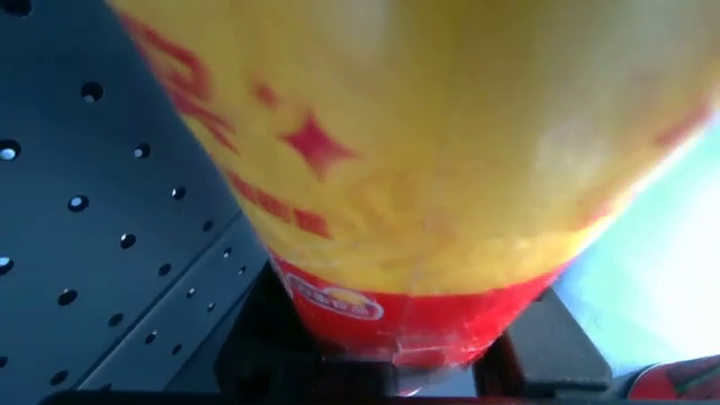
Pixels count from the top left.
the depth at the spot at pixel 232,237? (in meters) Roughly is fine. Number only.
Answer:
0.17
Looking at this photo, is the spot at pixel 87,317 or the spot at pixel 108,104 farther from where the picture was taken?
Answer:
spot at pixel 87,317
Checking: how far is the spot at pixel 98,204 from my camera right now? (in meters) Roughly is fine. Number only.
Answer:
0.11
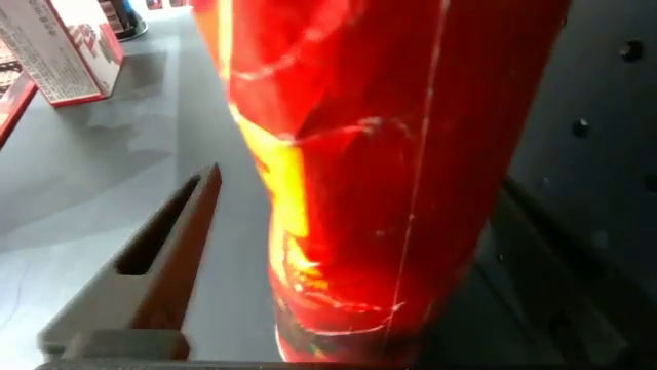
the depth at the spot at pixel 119,105? (in meters) Roughly is fine. Number only.
Answer:
0.32
Looking at this photo, is the spot at pixel 121,101 or the spot at pixel 148,31 farther from where the picture was taken?
Answer:
spot at pixel 148,31
Checking: how far is the spot at pixel 127,195 from my camera right now? (in meters) Roughly is fine. Number only.
Answer:
0.24
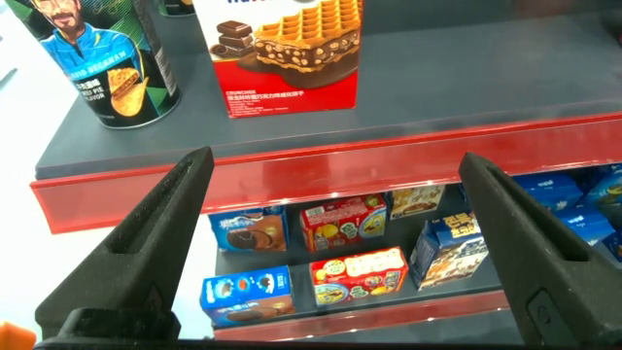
the depth at the spot at pixel 463,16? (in meters) Roughly is fine. Number only.
Answer:
0.32
Looking at this photo, is the spot at pixel 367,242 or the spot at pixel 505,212 farther from where the picture was taken?
Answer:
spot at pixel 367,242
Checking: how far is the spot at pixel 590,87 from my camera right now? (in meters) Roughly is fine. Number only.
Answer:
0.24
